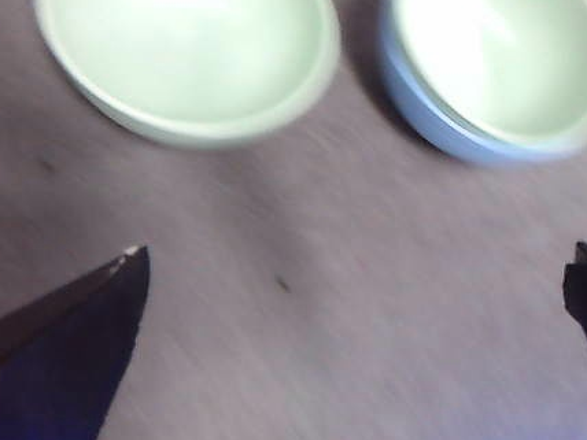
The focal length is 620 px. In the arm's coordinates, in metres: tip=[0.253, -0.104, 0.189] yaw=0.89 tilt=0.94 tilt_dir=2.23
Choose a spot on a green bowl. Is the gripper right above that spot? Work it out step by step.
Green bowl: pixel (191, 23)
Where the gripper would land: (241, 401)
Offset right in the picture ≈ -0.050 m
Offset up in the picture ≈ 0.198 m
Picture right, in the arm's axes = (cos(yaw), sin(yaw)) = (cos(0.89), sin(0.89)) = (0.629, 0.777)
Picture up, in the arm's axes = (-sin(yaw), cos(yaw)) = (-0.777, 0.629)
Move = offset right × picture right + offset up × picture up = -0.050 × (0.629, 0.777) + 0.198 × (-0.777, 0.629) = (-0.185, 0.086) m
Target = tip + move = (0.253, -0.104) + (-0.185, 0.086) = (0.068, -0.018) m
Distance to move = √((-0.185)² + 0.086²) = 0.204 m
Lined up (within 0.02 m)? 0.204 ≥ 0.02, so no
